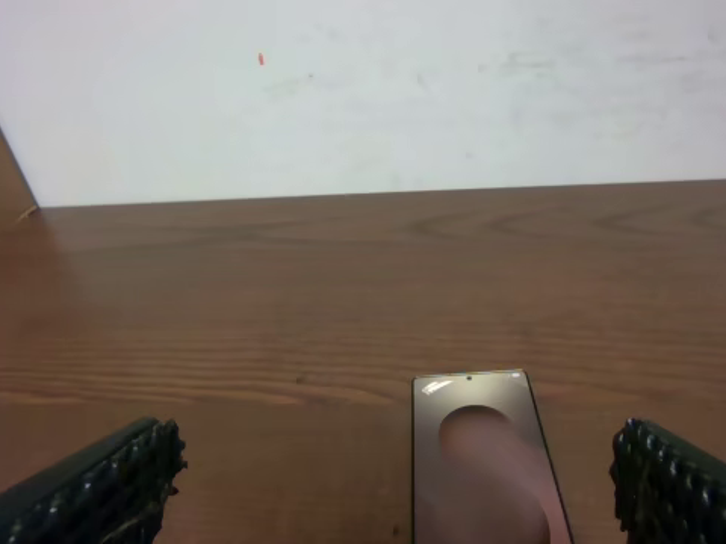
Question: From where this photo was taken, how far away is the white wall @ (x=394, y=91)? Answer in centimeters. Return JSON.
Answer: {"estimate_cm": 55.3}

Question: I want to know how far point (x=188, y=176) is from the camera. Answer in centimeters. Return JSON.
Answer: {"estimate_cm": 64.0}

Question: which is deeper point (x=371, y=142) or point (x=524, y=227)
Return JSON.
Answer: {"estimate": "point (x=371, y=142)"}

Question: How far are point (x=524, y=227) and the white wall @ (x=394, y=91) from each other? Answer in centimeters. Return JSON.
Answer: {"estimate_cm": 21.3}

Question: Where along the depth axis is point (x=398, y=153), counting from the camera? Answer in centimeters. Return JSON.
Answer: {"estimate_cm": 59.1}

